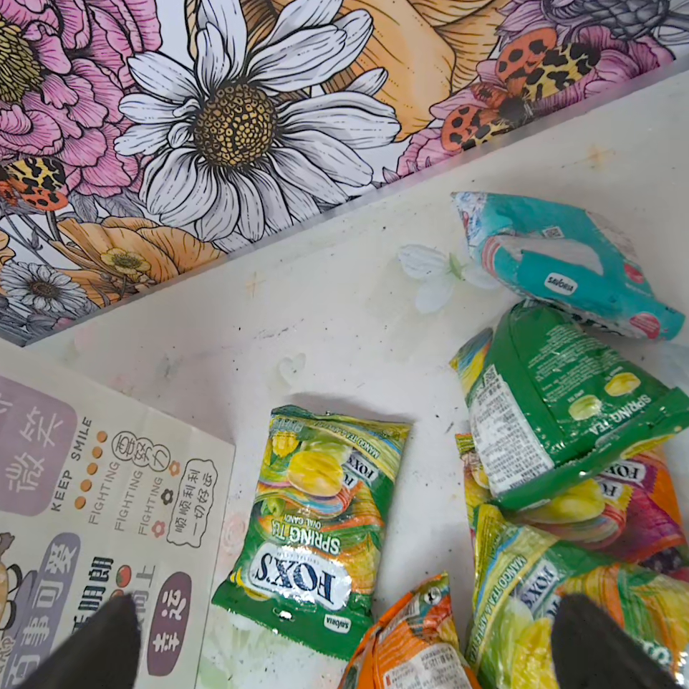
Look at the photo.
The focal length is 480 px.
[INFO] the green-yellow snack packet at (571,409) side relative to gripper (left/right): right
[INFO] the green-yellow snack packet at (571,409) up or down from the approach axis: down
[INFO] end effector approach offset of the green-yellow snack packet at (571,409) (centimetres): 17
